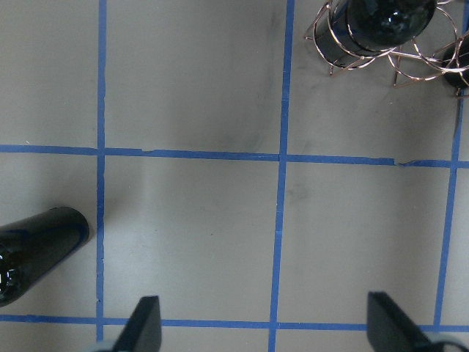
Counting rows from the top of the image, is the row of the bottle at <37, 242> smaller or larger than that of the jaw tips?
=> smaller
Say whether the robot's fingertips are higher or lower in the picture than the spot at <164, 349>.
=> higher
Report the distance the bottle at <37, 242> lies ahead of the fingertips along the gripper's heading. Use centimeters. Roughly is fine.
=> 18 centimetres
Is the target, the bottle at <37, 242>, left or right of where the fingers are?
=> left
